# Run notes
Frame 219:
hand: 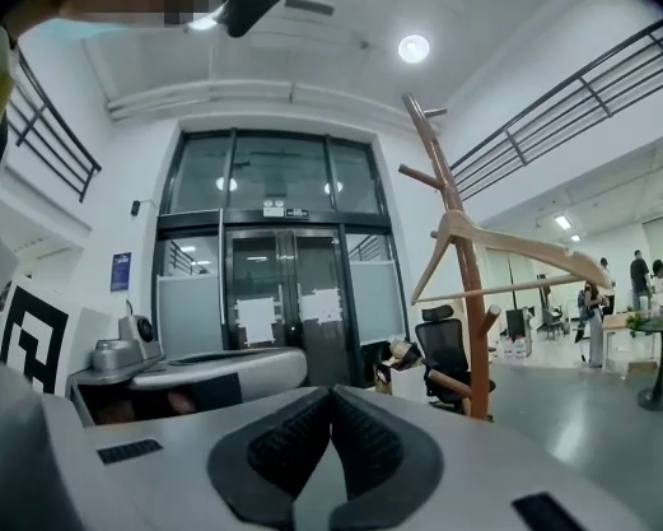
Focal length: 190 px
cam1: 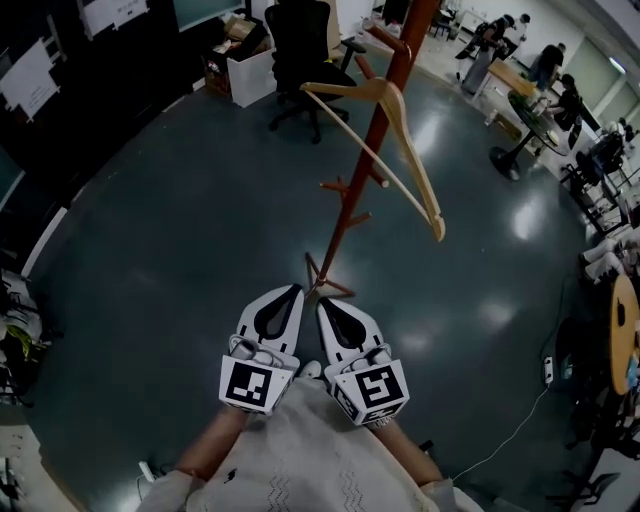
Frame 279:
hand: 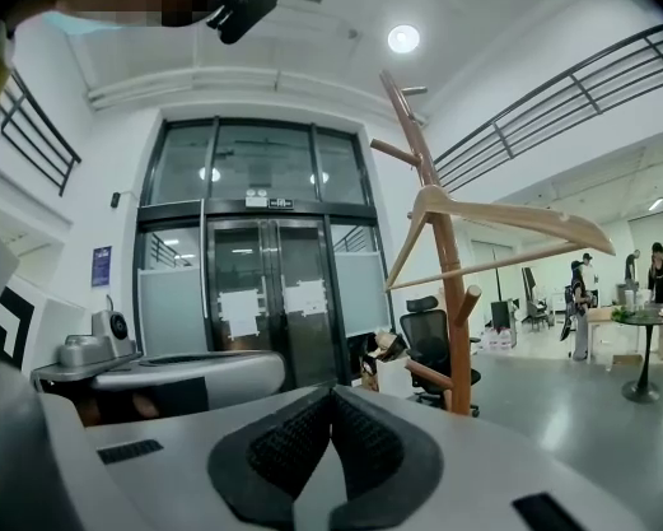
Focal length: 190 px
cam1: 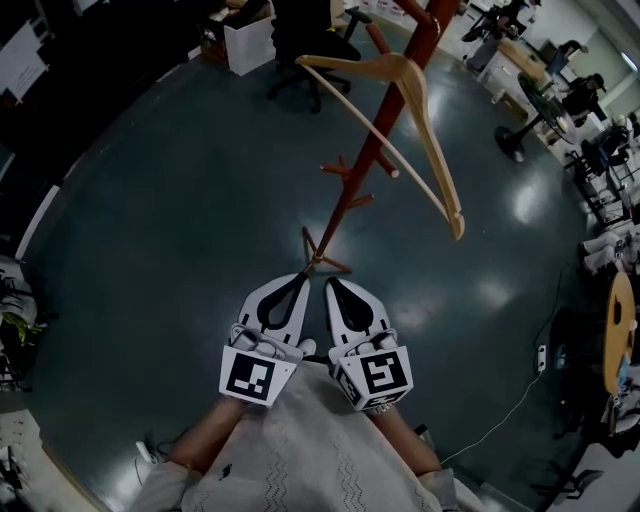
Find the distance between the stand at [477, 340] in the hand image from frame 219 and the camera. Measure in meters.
roughly 0.28 m

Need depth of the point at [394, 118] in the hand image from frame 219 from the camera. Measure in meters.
roughly 3.55 m

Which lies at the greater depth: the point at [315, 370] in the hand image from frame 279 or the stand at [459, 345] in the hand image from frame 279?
the point at [315, 370] in the hand image from frame 279

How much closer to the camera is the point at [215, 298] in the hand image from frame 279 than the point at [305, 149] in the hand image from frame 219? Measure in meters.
1.28 m

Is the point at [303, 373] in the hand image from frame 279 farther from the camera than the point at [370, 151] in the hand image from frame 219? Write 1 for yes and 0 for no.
0

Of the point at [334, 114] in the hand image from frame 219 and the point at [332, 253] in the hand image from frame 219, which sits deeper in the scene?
the point at [334, 114] in the hand image from frame 219

